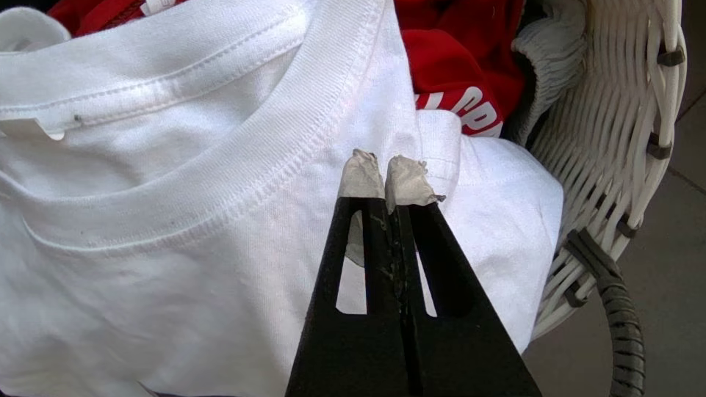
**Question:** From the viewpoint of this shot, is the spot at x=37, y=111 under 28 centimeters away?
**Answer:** yep

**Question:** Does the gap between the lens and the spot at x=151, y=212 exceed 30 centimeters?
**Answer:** nope

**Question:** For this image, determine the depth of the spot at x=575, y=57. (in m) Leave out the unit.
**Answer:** 0.239

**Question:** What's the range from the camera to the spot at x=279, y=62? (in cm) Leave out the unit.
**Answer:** 15.5

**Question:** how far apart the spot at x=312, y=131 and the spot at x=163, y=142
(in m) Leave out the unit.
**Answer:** 0.049

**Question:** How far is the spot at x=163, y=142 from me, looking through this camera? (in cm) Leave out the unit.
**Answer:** 15.6

